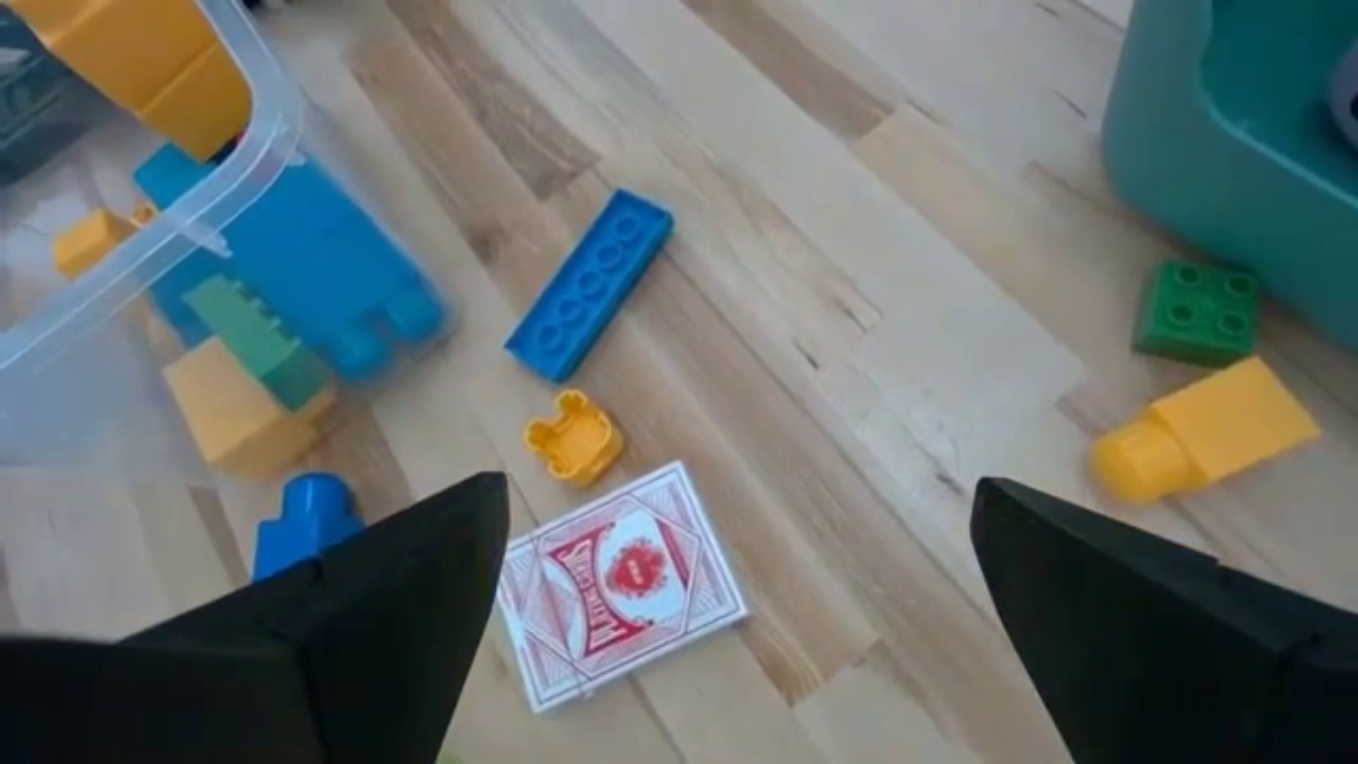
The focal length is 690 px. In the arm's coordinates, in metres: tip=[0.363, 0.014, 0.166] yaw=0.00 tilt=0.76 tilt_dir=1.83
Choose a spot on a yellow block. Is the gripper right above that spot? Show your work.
Yellow block: at (1233, 421)
Going straight down, the gripper lands at: (815, 589)
Error right in the picture ≈ 0.144 m
Error up in the picture ≈ 0.049 m
Picture right, in the arm's axes = (cos(yaw), sin(yaw)) = (cos(0.00), sin(0.00)) = (1.000, 0.000)
Picture up, in the arm's axes = (-sin(yaw), cos(yaw)) = (0.000, 1.000)
Move = error right · picture right + error up · picture up = 0.144 · (1.000, 0.000) + 0.049 · (0.000, 1.000) = (0.144, 0.049) m
Goal = tip + move = (0.363, 0.014) + (0.144, 0.049) = (0.507, 0.063) m
Length of the move = √(0.144² + 0.049²) = 0.152 m
Lined up (within 0.02 m)? 0.152 ≥ 0.02, so no
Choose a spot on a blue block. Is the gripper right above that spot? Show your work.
Blue block: at (548, 342)
Going straight down, the gripper lands at: (815, 589)
Error right in the picture ≈ -0.114 m
Error up in the picture ≈ 0.112 m
Picture right, in the arm's axes = (cos(yaw), sin(yaw)) = (cos(0.00), sin(0.00)) = (1.000, 0.000)
Picture up, in the arm's axes = (-sin(yaw), cos(yaw)) = (0.000, 1.000)
Move = error right · picture right + error up · picture up = -0.114 · (1.000, 0.000) + 0.112 · (0.000, 1.000) = (-0.114, 0.112) m
Goal = tip + move = (0.363, 0.014) + (-0.114, 0.112) = (0.249, 0.126) m
Length of the move = √((-0.114)² + 0.112²) = 0.160 m
Lined up (within 0.02 m)? 0.160 ≥ 0.02, so no
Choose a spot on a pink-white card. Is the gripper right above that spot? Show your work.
Pink-white card: at (620, 591)
Going straight down, the gripper lands at: (815, 589)
Error right in the picture ≈ -0.073 m
Error up in the picture ≈ 0.000 m
Picture right, in the arm's axes = (cos(yaw), sin(yaw)) = (cos(0.00), sin(0.00)) = (1.000, 0.000)
Picture up, in the arm's axes = (-sin(yaw), cos(yaw)) = (0.000, 1.000)
Move = error right · picture right + error up · picture up = -0.073 · (1.000, 0.000) + 0.000 · (0.000, 1.000) = (-0.073, 0.000) m
Goal = tip + move = (0.363, 0.014) + (-0.073, 0.000) = (0.290, 0.014) m
Length of the move = √((-0.073)² + 0.000²) = 0.073 m
Lined up (within 0.02 m)? 0.073 ≥ 0.02, so no
